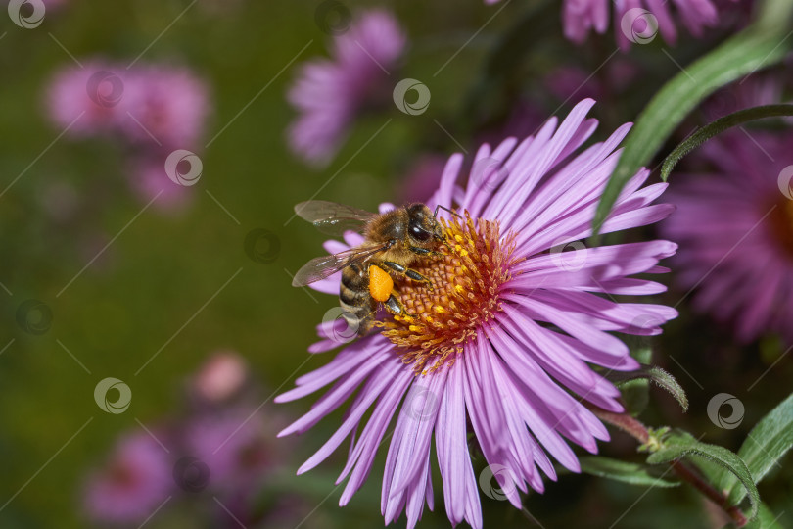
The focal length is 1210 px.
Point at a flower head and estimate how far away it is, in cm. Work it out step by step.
Position in the image: (343, 84)
Edge pixels: (296, 153), (392, 16)
Apparent span = √((392 − 296)² + (153 − 16)²) = 167 px
Real span ≈ 2.3 cm
Depth = focal length × real span ÷ apparent span = 1210 × 2.3 ÷ 167 = 16.7 cm
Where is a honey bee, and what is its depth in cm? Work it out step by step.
Position in the image: (372, 255)
Edge pixels: (292, 284), (454, 214)
Apparent span = √((454 − 292)² + (284 − 214)²) = 176 px
Real span ≈ 1.5 cm
Depth = focal length × real span ÷ apparent span = 1210 × 1.5 ÷ 176 = 10.3 cm
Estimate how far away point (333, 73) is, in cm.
16.5
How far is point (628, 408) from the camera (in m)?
0.09
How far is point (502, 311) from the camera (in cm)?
9.8
